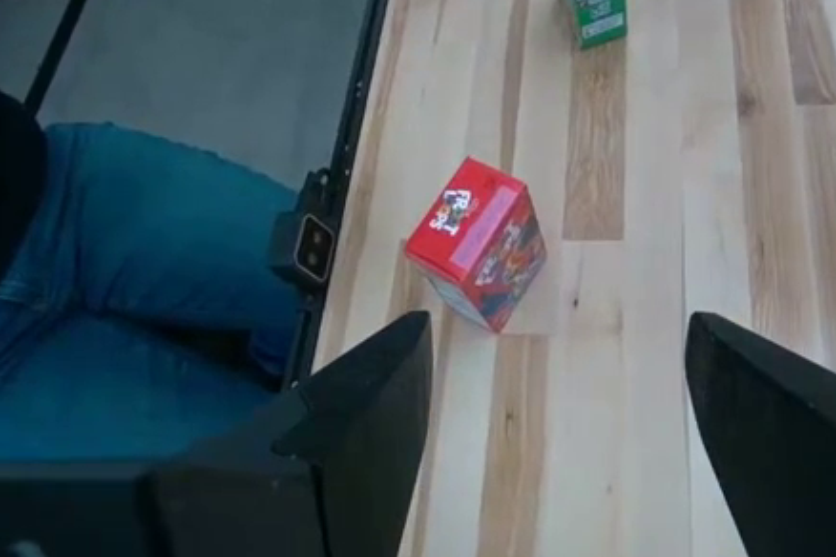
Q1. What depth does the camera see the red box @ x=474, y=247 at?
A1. about 13.9 inches

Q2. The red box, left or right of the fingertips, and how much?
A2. 1.1 inches left

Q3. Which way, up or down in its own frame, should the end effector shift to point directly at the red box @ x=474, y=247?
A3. down

